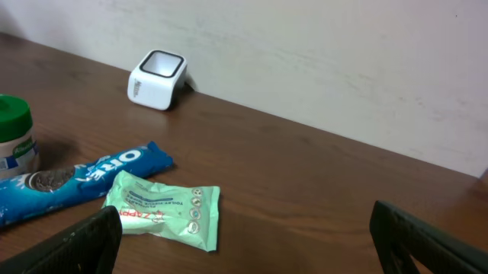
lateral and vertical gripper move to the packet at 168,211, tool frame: 3.0 inches left / 4.3 inches down
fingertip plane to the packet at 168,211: 5.1 inches
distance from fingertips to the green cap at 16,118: 10.9 inches
